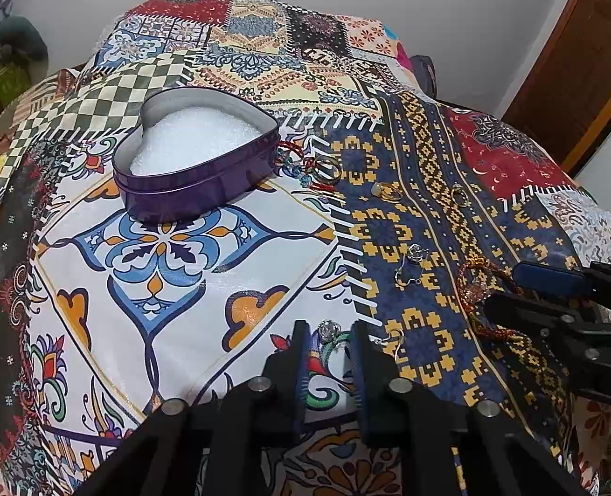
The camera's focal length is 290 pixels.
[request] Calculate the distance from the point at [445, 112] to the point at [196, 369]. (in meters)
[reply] Looks like 0.321 meters.
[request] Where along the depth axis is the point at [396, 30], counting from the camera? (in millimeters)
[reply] I'd estimate 1178 millimeters.
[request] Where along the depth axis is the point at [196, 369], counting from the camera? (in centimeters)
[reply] It's about 9.8 centimeters away.
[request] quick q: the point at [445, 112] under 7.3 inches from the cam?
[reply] No
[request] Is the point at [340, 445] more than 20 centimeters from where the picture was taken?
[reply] No
